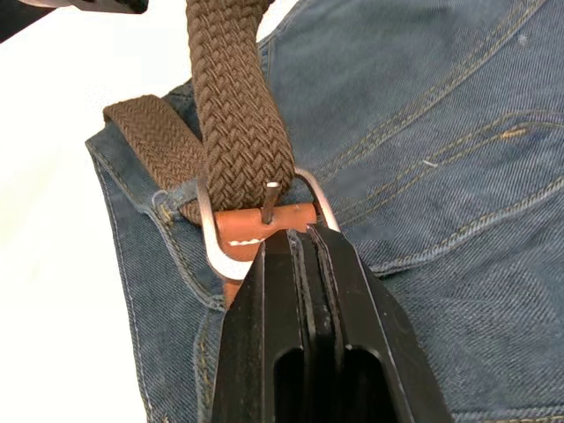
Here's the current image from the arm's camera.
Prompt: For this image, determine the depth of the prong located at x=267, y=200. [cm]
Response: 10.1 cm

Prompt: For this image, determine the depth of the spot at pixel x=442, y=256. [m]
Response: 0.104 m

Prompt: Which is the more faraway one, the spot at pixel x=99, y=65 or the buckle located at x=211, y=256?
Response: the spot at pixel x=99, y=65

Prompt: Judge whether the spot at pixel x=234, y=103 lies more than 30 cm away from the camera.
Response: no

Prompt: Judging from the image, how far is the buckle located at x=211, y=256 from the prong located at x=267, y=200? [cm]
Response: 2.2 cm

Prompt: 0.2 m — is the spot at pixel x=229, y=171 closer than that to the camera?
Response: yes

